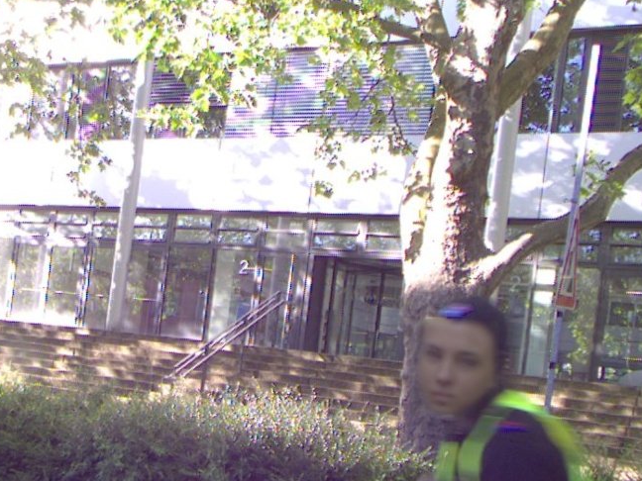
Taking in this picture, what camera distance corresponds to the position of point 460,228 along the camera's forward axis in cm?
910

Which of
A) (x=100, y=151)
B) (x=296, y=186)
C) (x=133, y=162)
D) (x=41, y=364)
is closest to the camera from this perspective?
(x=100, y=151)

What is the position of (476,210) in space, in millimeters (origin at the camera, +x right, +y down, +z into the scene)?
(1310, -237, 9149)

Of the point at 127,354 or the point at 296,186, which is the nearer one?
the point at 127,354

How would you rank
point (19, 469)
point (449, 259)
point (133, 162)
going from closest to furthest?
point (449, 259) → point (19, 469) → point (133, 162)

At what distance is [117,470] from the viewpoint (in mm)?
9007

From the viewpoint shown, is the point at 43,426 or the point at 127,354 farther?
the point at 127,354

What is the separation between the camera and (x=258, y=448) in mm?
8750

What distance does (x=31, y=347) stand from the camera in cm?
1923

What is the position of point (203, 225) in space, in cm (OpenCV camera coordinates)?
(-357, -46, 2955)

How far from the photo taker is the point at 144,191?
24.7m

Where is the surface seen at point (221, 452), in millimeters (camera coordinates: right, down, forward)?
(-895, 1836, 8725)

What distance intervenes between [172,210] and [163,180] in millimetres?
764

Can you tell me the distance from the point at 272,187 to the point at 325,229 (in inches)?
195

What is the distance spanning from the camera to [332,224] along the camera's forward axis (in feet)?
92.0

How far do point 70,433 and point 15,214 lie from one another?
18.0 metres

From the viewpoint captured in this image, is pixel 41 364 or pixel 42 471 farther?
pixel 41 364

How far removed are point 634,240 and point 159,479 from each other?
61.0 feet

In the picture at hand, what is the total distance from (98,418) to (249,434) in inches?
90.5

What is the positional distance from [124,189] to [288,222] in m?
7.93

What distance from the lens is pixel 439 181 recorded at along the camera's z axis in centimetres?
922

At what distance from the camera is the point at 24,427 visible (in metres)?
10.1

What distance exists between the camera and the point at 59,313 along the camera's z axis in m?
29.8
